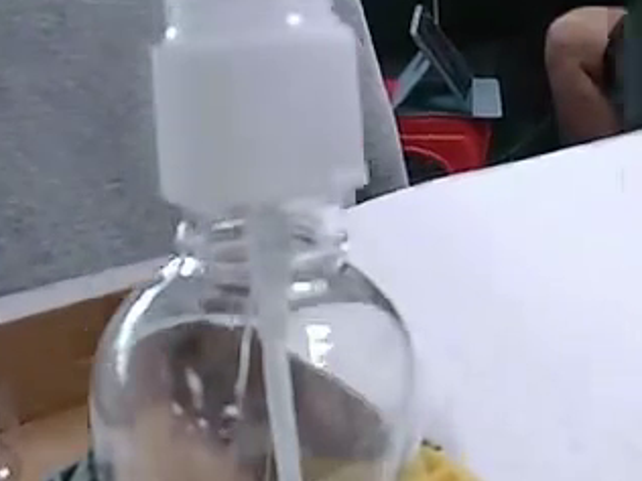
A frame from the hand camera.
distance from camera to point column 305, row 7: 3.7 inches.
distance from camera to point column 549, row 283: 20.6 inches.
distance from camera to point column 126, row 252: 22.7 inches.
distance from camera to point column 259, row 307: 4.0 inches.
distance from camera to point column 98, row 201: 22.1 inches.
